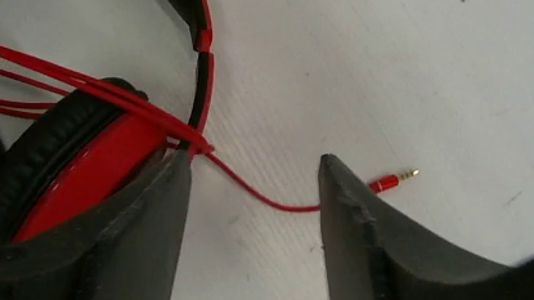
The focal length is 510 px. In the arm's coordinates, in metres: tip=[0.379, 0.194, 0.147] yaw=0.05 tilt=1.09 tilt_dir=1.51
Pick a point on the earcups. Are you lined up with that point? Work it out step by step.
Earcups: at (70, 173)
Spot straight below the gripper: (215, 185)
Offset right in the image ≈ -0.060 m
Offset up in the image ≈ 0.000 m
Image right, in the arm's axes = (cos(yaw), sin(yaw)) = (cos(0.05), sin(0.05)) = (0.999, 0.050)
Image up, in the arm's axes = (-sin(yaw), cos(yaw)) = (-0.050, 0.999)
Move = offset right × image right + offset up × image up = -0.060 × (0.999, 0.050) + 0.000 × (-0.050, 0.999) = (-0.060, -0.003) m
New position = tip + move = (0.379, 0.194) + (-0.060, -0.003) = (0.319, 0.191) m
Length of the move = √((-0.060)² + (-0.003)²) = 0.060 m
Lined up (within 0.02 m)? 0.060 ≥ 0.02, so no
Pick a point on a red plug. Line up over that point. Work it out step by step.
Red plug: at (393, 178)
Spot straight below the gripper: (215, 185)
Offset right in the image ≈ 0.100 m
Offset up in the image ≈ 0.005 m
Image right, in the arm's axes = (cos(yaw), sin(yaw)) = (cos(0.05), sin(0.05)) = (0.999, 0.050)
Image up, in the arm's axes = (-sin(yaw), cos(yaw)) = (-0.050, 0.999)
Move = offset right × image right + offset up × image up = 0.100 × (0.999, 0.050) + 0.005 × (-0.050, 0.999) = (0.100, 0.010) m
New position = tip + move = (0.379, 0.194) + (0.100, 0.010) = (0.479, 0.204) m
Length of the move = √(0.100² + 0.010²) = 0.100 m
Lined up to begin with (within 0.02 m)? 0.100 ≥ 0.02, so no
